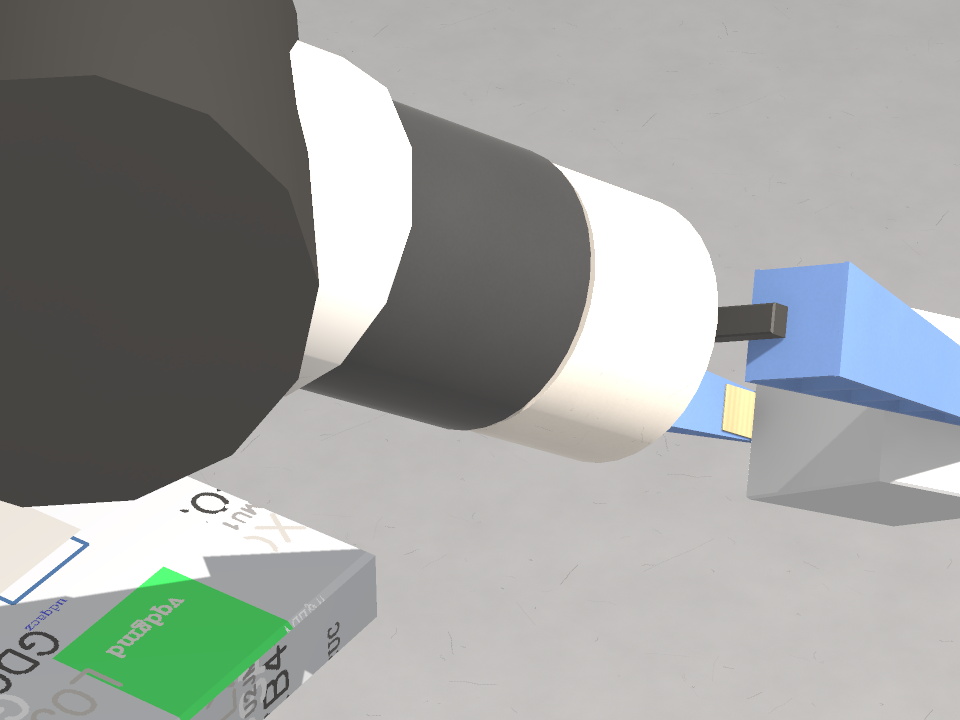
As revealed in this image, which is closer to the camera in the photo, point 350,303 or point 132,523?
point 350,303

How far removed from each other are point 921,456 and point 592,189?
14.6cm

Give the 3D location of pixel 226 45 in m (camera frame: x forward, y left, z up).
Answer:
(0.721, 0.054, 0.067)

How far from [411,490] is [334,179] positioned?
1678 mm

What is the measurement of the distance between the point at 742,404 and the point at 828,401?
0.124 feet

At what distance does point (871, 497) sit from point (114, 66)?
34.7cm

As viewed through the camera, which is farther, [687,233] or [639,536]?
[639,536]

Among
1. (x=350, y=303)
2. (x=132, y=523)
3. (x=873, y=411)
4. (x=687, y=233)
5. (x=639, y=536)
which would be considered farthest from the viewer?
(x=639, y=536)

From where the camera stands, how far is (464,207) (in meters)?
0.799

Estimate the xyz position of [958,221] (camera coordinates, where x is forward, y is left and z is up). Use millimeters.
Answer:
(2727, -385, 112)

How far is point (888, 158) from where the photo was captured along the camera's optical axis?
2.807 m

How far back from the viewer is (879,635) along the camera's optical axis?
7.537ft

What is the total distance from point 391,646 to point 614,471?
0.252 m

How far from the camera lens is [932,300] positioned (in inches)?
103.65

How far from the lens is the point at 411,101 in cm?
288.7

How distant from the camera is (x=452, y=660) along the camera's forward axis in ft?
7.472

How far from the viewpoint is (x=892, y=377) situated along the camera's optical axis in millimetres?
871

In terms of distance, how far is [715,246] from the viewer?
2698 millimetres

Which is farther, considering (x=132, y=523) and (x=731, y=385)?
(x=132, y=523)

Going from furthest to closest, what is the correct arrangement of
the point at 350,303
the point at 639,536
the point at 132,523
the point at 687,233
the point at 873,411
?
1. the point at 639,536
2. the point at 132,523
3. the point at 873,411
4. the point at 687,233
5. the point at 350,303

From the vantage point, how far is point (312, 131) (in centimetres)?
75.9

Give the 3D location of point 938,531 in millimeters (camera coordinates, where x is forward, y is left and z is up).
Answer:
(2392, -324, -121)

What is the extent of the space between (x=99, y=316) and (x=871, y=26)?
2.335 meters
